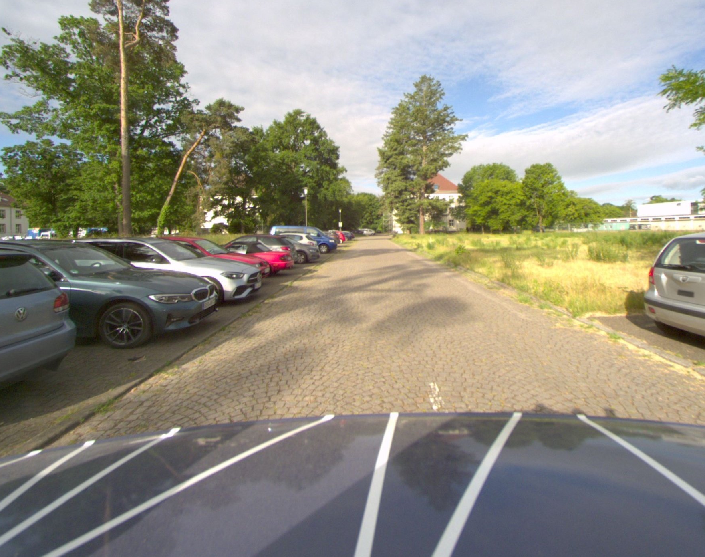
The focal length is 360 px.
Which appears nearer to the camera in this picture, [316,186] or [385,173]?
[385,173]

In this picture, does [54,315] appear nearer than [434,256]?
Yes

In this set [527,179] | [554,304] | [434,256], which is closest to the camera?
[554,304]

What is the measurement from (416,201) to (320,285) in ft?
189

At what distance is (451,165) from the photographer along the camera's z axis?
60.5 m

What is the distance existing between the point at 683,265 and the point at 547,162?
56.8 m

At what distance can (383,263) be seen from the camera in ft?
57.1

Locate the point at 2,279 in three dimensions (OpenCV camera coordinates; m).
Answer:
(-3.24, -0.02, 3.87)

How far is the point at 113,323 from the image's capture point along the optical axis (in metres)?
5.39

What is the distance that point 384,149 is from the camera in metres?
65.6

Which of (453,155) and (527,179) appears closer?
(527,179)

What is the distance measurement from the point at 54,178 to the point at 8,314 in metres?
77.5

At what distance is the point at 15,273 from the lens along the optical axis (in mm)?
3911

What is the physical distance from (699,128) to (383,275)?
944 cm

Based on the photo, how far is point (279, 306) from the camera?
8972 mm

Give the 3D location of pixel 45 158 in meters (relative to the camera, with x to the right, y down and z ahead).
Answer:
(-49.10, -19.68, 63.34)

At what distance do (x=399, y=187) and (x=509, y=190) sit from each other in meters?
20.5

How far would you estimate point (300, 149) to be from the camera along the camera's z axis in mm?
78848

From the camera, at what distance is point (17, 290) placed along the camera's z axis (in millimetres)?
3952

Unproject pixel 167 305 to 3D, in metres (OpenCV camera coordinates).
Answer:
(-2.57, 0.35, 5.61)

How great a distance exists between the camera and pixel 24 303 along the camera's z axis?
389 cm

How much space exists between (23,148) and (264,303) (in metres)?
75.6

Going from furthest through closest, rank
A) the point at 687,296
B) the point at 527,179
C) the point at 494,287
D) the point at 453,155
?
the point at 453,155, the point at 527,179, the point at 494,287, the point at 687,296
